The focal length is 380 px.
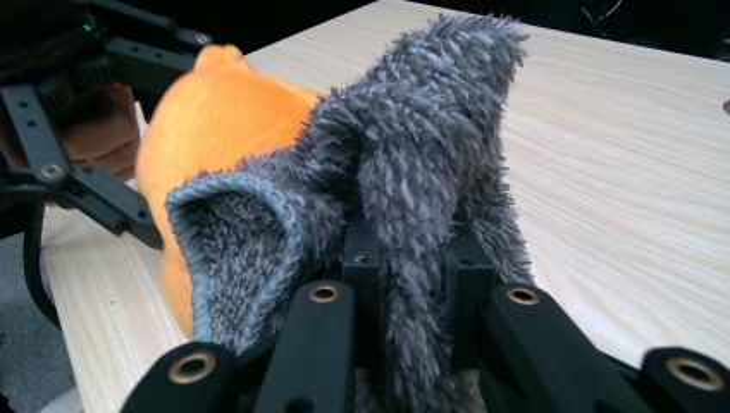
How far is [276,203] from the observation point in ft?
0.27

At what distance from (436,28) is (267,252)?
0.07 metres

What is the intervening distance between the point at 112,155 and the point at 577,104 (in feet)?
1.26

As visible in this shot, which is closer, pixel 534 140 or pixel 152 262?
pixel 152 262

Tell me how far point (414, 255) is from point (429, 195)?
13mm

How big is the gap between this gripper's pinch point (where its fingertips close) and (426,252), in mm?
36

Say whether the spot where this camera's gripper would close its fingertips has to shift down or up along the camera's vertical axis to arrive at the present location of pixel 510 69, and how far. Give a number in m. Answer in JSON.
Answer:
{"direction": "up", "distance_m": 0.037}

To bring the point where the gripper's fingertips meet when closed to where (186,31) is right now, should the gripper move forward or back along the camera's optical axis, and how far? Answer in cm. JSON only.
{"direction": "forward", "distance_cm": 7.5}

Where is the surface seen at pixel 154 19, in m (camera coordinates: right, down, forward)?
(-0.103, -0.092, 0.182)

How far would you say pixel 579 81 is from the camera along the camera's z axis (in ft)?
1.28

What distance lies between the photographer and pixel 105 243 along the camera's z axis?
30.1 cm

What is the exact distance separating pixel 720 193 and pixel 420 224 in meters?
0.30

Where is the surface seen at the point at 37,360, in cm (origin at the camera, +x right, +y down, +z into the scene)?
(-89.0, 42.0, 101.2)

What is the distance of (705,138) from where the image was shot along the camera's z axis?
0.30m

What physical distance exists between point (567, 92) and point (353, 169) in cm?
37.3

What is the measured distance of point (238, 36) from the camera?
0.66 meters

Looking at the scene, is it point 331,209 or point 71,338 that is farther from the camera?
point 71,338

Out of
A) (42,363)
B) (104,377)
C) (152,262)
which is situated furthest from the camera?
(42,363)

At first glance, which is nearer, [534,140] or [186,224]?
[186,224]

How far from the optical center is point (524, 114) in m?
0.36

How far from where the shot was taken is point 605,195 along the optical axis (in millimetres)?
272

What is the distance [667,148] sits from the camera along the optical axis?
11.81 inches

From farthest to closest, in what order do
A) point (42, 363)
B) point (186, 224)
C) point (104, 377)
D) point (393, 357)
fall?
point (42, 363) > point (104, 377) > point (186, 224) > point (393, 357)

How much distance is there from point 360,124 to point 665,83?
426mm

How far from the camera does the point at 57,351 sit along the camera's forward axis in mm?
1020

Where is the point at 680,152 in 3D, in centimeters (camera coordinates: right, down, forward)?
(25.1, -4.3, 29.5)

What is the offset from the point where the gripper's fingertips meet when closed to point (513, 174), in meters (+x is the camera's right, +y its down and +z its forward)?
(0.111, -0.032, 0.188)
